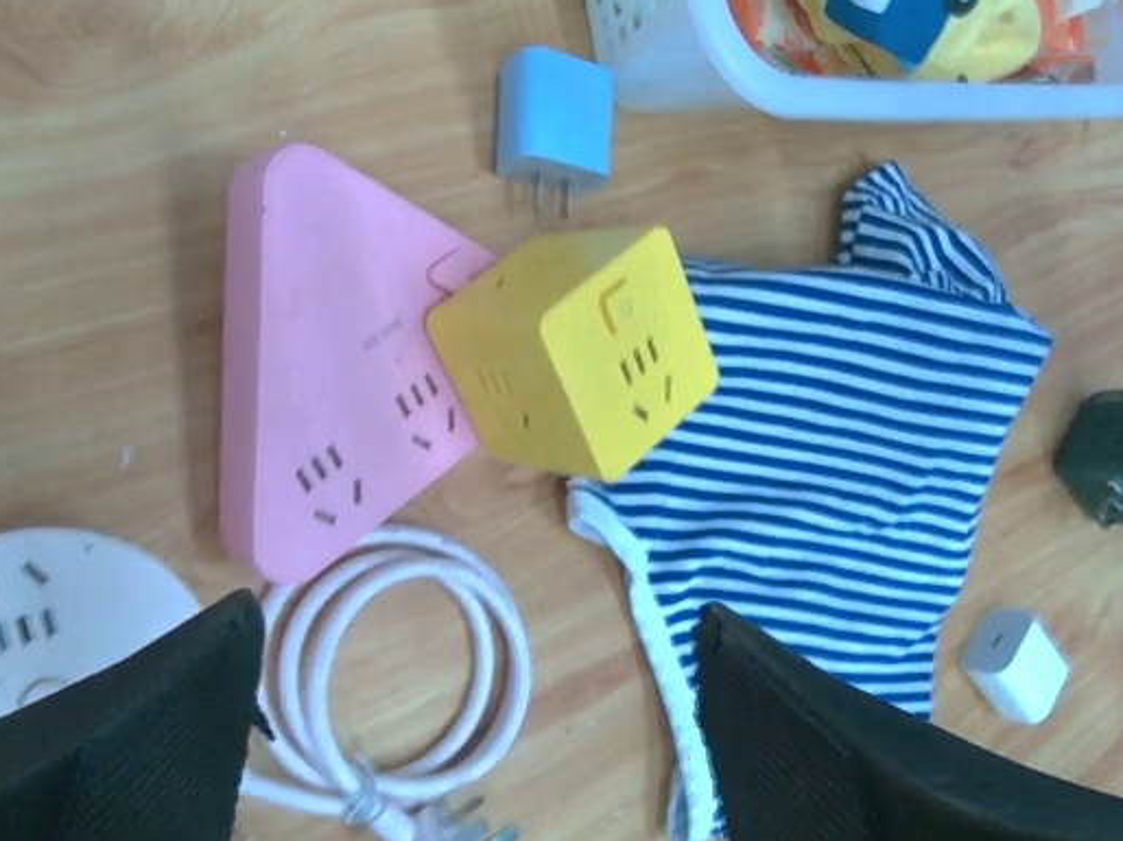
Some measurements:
Which vertical edge of the picture, right or left, is nearest to the power strip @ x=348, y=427? left
Making a two-panel strip of the power strip and the yellow cube @ x=573, y=350 arranged as they are in the photo, which panel goes on the right, the power strip or the yellow cube @ x=573, y=350? the yellow cube
